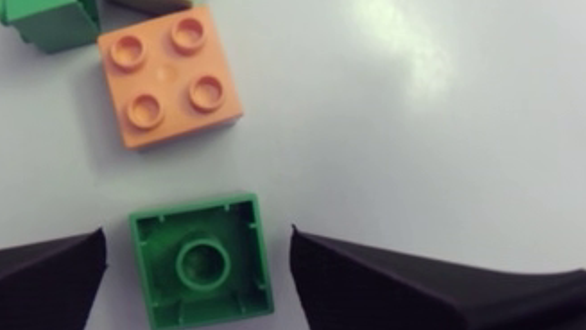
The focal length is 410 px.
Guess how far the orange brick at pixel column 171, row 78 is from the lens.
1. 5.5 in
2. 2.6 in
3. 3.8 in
3. 3.8 in
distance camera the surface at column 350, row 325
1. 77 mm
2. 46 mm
1. 77 mm
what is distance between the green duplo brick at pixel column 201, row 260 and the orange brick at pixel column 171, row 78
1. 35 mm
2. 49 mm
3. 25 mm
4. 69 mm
2. 49 mm
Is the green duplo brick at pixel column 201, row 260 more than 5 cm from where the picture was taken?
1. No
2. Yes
2. Yes
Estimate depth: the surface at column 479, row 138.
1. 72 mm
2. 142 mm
2. 142 mm
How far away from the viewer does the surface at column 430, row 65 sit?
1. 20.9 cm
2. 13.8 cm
2. 13.8 cm
